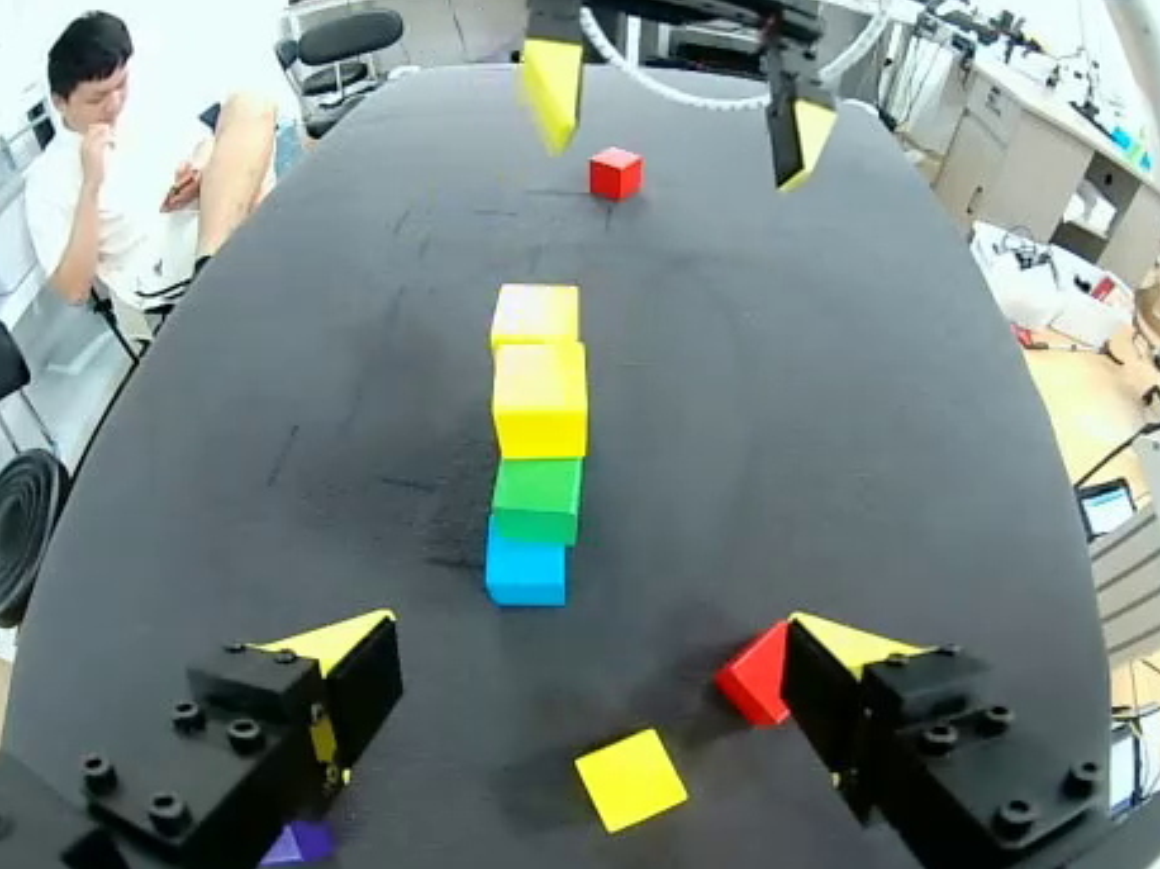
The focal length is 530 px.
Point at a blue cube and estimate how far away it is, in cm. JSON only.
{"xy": [523, 568], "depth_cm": 20.1}
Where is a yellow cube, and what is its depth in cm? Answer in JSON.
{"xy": [540, 391], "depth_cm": 17.5}
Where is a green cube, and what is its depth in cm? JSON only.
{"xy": [540, 490], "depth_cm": 18.8}
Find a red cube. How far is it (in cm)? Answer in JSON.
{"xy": [619, 168], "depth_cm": 37.4}
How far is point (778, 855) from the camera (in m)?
0.16
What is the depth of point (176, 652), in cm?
19.3
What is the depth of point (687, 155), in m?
0.45
